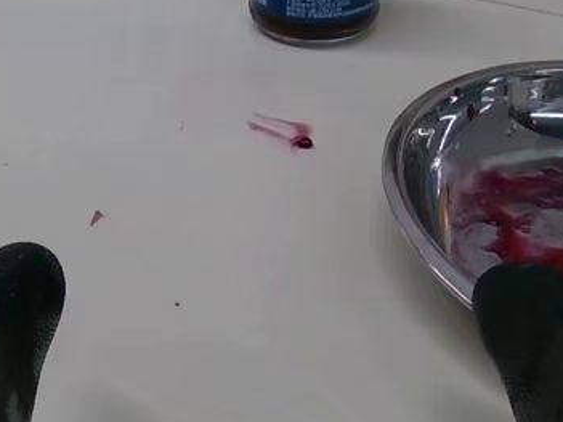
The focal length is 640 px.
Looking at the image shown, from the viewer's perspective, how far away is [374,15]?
293mm

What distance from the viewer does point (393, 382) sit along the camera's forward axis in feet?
0.498

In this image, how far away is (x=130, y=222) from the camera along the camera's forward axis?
7.54 inches

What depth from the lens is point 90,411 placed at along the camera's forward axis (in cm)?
13.9

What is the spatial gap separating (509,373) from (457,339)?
0.231 ft

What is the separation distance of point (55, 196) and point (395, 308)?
11.1cm

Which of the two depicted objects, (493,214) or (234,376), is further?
(493,214)

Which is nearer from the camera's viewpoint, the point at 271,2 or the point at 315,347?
the point at 315,347

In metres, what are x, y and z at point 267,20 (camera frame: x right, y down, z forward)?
(-0.007, -0.084, 0.285)

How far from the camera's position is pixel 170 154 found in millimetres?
221

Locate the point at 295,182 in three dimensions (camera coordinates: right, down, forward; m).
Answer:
(0.004, -0.009, 0.212)

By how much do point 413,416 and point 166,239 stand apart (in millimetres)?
85

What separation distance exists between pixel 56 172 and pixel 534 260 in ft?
0.494

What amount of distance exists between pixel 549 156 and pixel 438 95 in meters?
0.043

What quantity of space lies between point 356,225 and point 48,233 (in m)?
0.093

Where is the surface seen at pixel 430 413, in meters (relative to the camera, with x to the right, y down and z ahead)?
(0.034, 0.046, 0.146)

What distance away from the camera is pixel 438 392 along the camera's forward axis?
15.0 cm

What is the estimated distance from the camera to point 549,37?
30.2cm

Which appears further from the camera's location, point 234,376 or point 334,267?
point 334,267

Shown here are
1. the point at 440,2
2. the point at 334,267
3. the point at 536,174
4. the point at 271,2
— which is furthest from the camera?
the point at 440,2

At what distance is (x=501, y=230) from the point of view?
19.3 centimetres

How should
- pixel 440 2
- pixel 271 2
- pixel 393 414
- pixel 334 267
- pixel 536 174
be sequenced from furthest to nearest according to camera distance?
pixel 440 2 > pixel 271 2 > pixel 536 174 > pixel 334 267 > pixel 393 414

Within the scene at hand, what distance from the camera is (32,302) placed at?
0.087 meters
